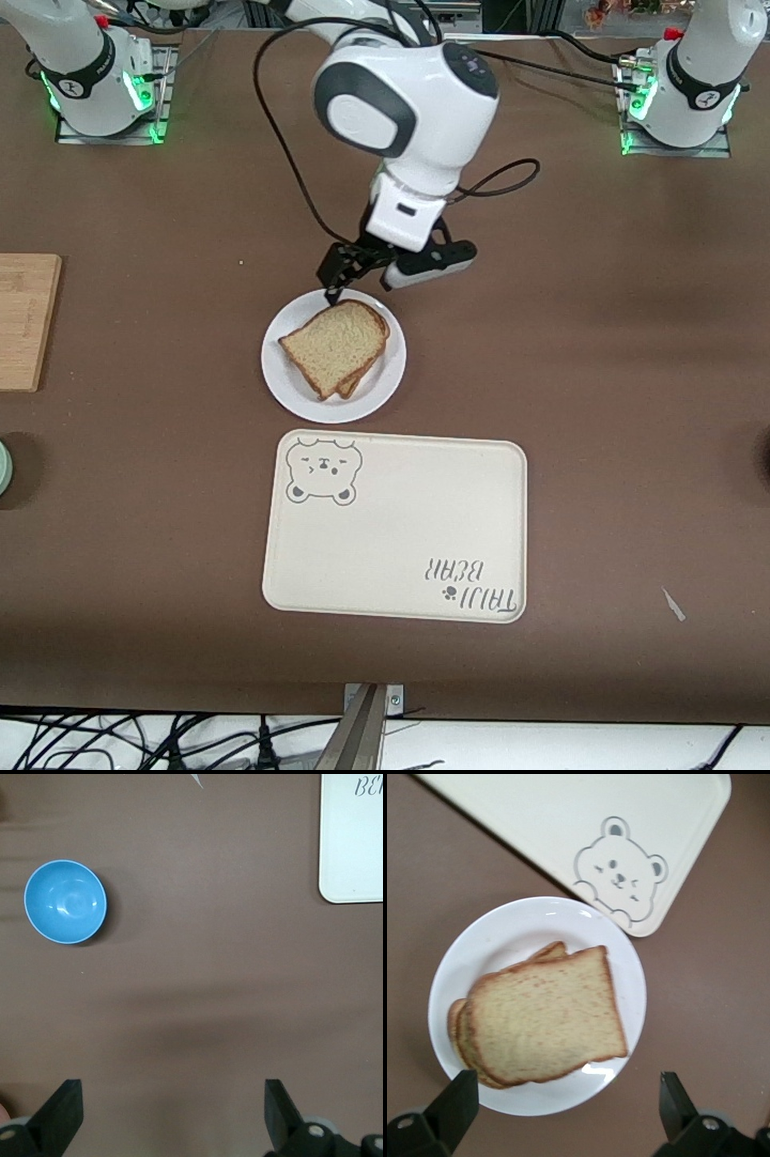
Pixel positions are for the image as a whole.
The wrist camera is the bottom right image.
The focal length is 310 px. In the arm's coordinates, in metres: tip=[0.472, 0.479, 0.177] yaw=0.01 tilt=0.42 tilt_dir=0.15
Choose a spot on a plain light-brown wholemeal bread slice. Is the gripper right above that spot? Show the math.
Plain light-brown wholemeal bread slice: pixel (544, 1017)
Where the gripper would land: (522, 1025)
Offset right in the picture ≈ 0.021 m
Offset up in the picture ≈ 0.005 m
Picture right, in the arm's axes = (cos(yaw), sin(yaw)) = (cos(0.01), sin(0.01)) = (1.000, 0.010)
Picture up, in the arm's axes = (-sin(yaw), cos(yaw)) = (-0.010, 1.000)
Move = offset right × picture right + offset up × picture up = 0.021 × (1.000, 0.010) + 0.005 × (-0.010, 1.000) = (0.021, 0.005) m
New position = tip + move = (0.472, 0.479) + (0.021, 0.005) = (0.493, 0.484) m
Length of the move = √(0.021² + 0.005²) = 0.022 m
Lined up (within 0.02 m)? 0.022 ≥ 0.02, so no
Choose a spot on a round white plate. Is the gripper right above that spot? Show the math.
Round white plate: pixel (507, 933)
Where the gripper would land: (522, 1025)
Offset right in the picture ≈ -0.005 m
Offset up in the picture ≈ 0.085 m
Picture right, in the arm's axes = (cos(yaw), sin(yaw)) = (cos(0.01), sin(0.01)) = (1.000, 0.010)
Picture up, in the arm's axes = (-sin(yaw), cos(yaw)) = (-0.010, 1.000)
Move = offset right × picture right + offset up × picture up = -0.005 × (1.000, 0.010) + 0.085 × (-0.010, 1.000) = (-0.006, 0.085) m
New position = tip + move = (0.472, 0.479) + (-0.006, 0.085) = (0.466, 0.564) m
Length of the move = √((-0.006)² + 0.085²) = 0.085 m
Lined up (within 0.02 m)? 0.085 ≥ 0.02, so no
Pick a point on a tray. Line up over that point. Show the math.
Tray: pixel (575, 815)
Where the gripper would land: (522, 1025)
Offset right in the picture ≈ 0.074 m
Offset up in the picture ≈ 0.218 m
Picture right, in the arm's axes = (cos(yaw), sin(yaw)) = (cos(0.01), sin(0.01)) = (1.000, 0.010)
Picture up, in the arm's axes = (-sin(yaw), cos(yaw)) = (-0.010, 1.000)
Move = offset right × picture right + offset up × picture up = 0.074 × (1.000, 0.010) + 0.218 × (-0.010, 1.000) = (0.072, 0.219) m
New position = tip + move = (0.472, 0.479) + (0.072, 0.219) = (0.544, 0.698) m
Length of the move = √(0.072² + 0.219²) = 0.231 m
Lined up to begin with (within 0.02 m)? 0.231 ≥ 0.02, so no
